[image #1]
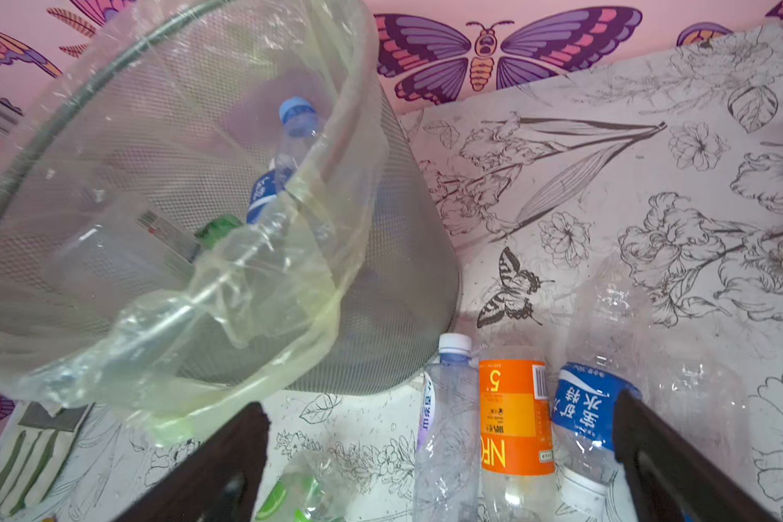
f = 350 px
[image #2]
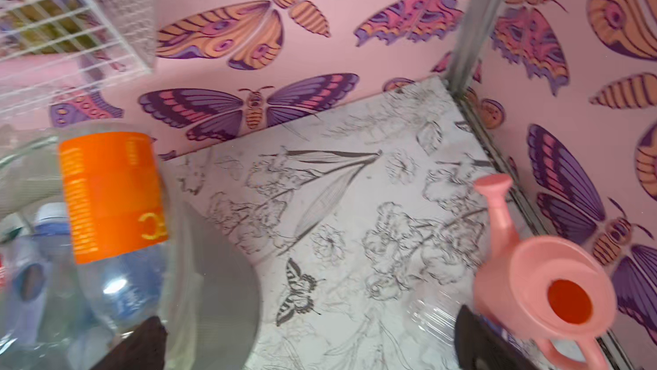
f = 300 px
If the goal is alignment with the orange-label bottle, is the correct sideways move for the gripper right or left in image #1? right
